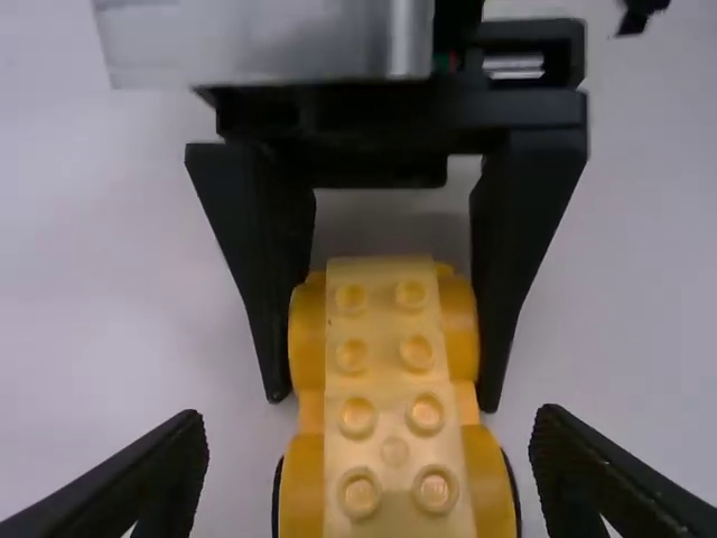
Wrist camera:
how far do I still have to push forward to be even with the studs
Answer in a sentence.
In the pointing direction, the distance still to close between the jaws and the studs is 1.0 cm.
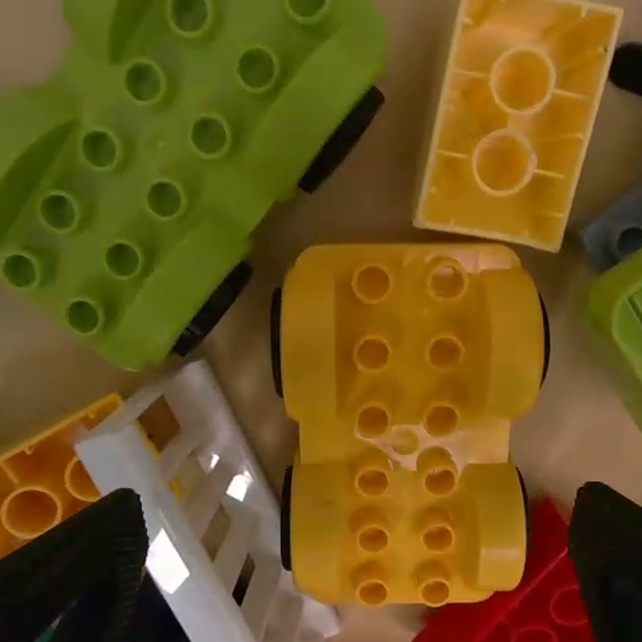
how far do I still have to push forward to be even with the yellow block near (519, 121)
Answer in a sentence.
In the pointing direction, the distance still to close between the jaws and the yellow block near (519, 121) is 5.0 cm.
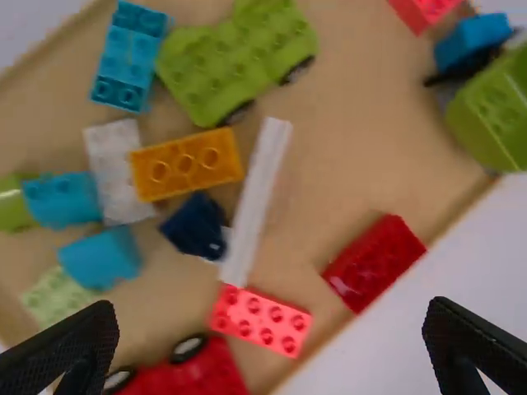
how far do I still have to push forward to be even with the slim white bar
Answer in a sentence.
In the pointing direction, the distance still to close between the jaws and the slim white bar is 9.4 cm.
